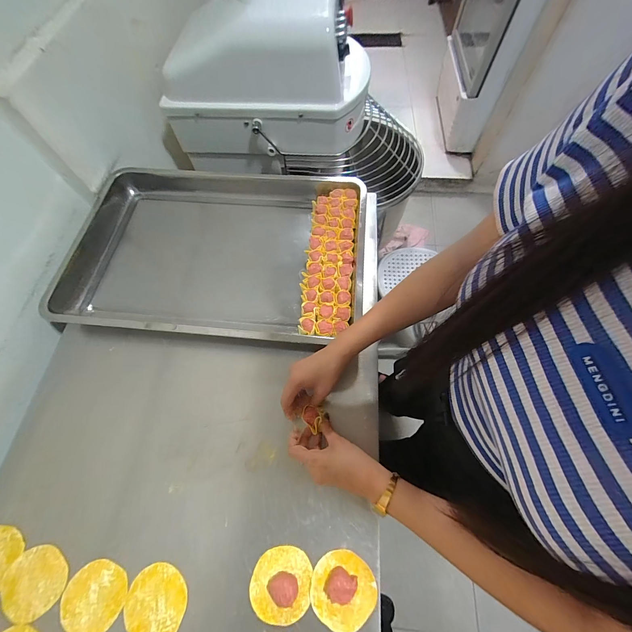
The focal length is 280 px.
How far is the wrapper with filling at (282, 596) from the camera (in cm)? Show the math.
Endpoints: (280, 545), (280, 626)
True size ≈ 10.8 cm
Size in the image = 626 − 545 = 81 px
Depth = focal length × true size / size in the image = 280 × 10.8 / 81 = 37.3 cm
